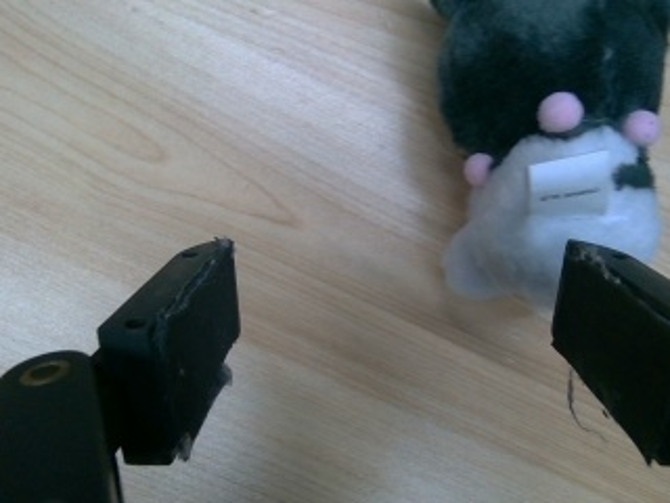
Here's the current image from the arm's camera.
measured depth of the white tag:
101 mm
grip width for the white tag:
18 mm
